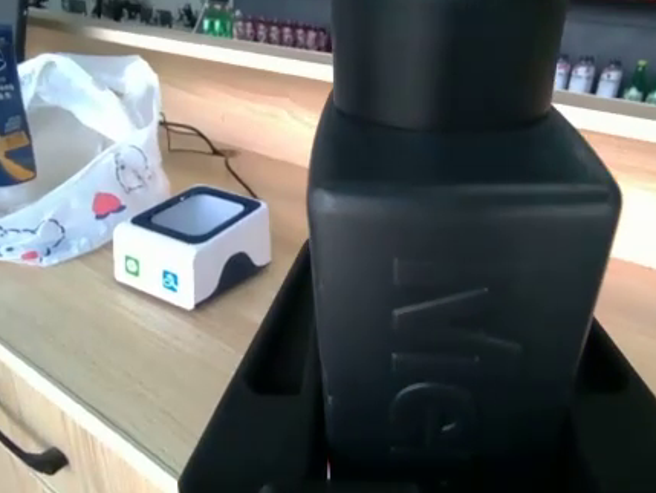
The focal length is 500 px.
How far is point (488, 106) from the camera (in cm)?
6.2
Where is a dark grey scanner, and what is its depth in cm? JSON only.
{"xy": [438, 408], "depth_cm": 6.9}
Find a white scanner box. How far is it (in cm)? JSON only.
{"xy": [193, 245], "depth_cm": 40.7}
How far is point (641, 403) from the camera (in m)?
0.077
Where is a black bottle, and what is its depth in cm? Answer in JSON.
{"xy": [465, 193], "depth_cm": 5.4}
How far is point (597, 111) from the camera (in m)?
0.466
